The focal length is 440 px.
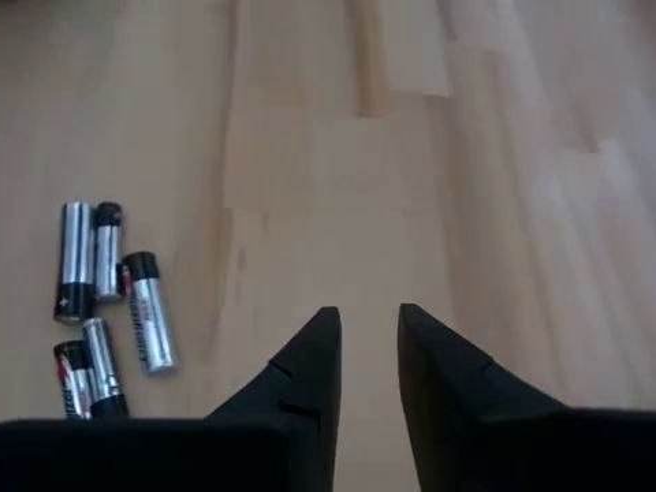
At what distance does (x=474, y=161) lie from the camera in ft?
0.843

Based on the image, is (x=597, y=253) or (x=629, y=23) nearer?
(x=597, y=253)

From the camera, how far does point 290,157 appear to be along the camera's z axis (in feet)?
0.752

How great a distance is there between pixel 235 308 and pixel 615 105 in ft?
0.962

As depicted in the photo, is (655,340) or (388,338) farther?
(655,340)

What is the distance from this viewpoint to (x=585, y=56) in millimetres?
327

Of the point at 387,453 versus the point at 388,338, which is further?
the point at 388,338

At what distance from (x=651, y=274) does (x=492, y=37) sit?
185mm

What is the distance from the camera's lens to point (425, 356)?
3.10 inches

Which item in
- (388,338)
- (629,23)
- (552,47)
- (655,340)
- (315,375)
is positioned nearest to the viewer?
(315,375)

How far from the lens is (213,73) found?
243 millimetres

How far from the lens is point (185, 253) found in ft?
0.639

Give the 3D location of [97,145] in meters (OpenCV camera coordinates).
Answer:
(-0.110, -0.048, 0.208)

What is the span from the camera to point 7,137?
0.199 metres

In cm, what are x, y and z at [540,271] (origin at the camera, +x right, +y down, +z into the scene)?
(11.1, 1.3, 23.4)

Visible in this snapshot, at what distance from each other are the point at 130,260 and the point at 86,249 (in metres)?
0.018

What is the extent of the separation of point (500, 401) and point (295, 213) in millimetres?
164

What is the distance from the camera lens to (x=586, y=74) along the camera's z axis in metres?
0.317

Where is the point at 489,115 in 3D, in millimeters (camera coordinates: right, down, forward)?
(100, -81, 277)

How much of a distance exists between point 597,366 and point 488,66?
0.197 m

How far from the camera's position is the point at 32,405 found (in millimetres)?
157

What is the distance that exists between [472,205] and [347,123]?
0.082 m

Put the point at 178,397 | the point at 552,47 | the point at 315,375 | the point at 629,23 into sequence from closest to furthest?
the point at 315,375 < the point at 178,397 < the point at 552,47 < the point at 629,23
